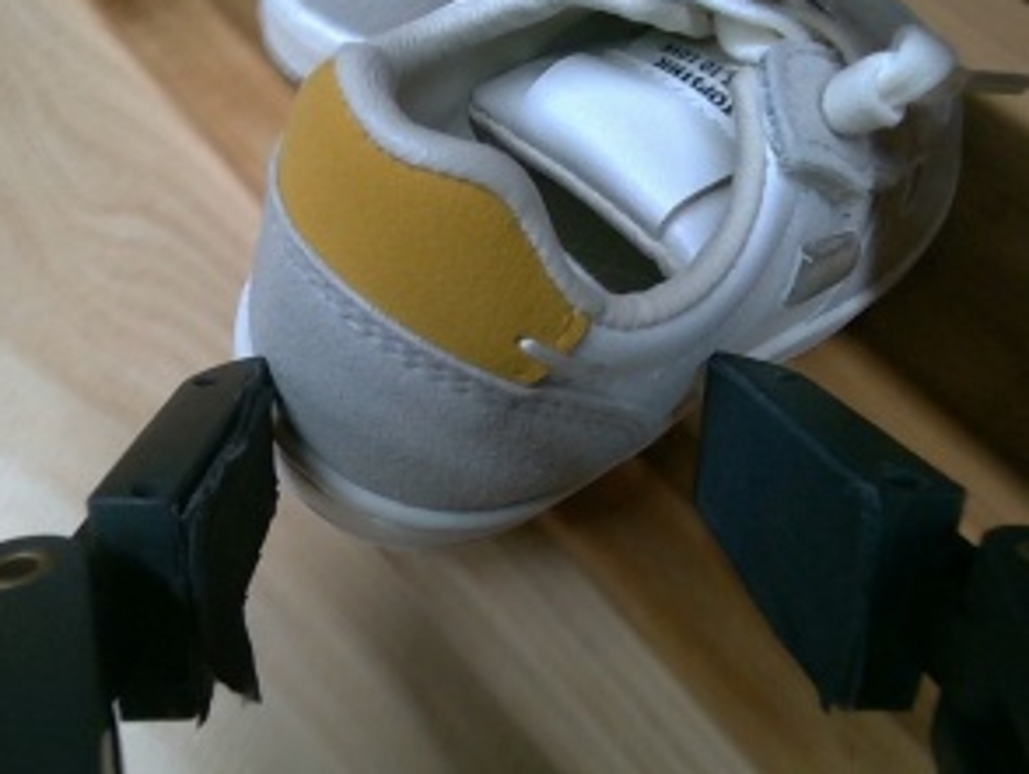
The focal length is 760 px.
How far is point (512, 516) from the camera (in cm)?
9.7
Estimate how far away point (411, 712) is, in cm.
12.3
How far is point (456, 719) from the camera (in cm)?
12.4
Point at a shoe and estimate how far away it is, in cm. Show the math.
Position in the image: (614, 173)
Edges: (463, 0), (693, 385)
Apparent span = √((693 − 463)² + (385 − 0)²) = 448 px
Actual span ≈ 5.8 cm
Depth = focal length × actual span ÷ apparent span = 760 × 5.8 ÷ 448 = 9.8 cm
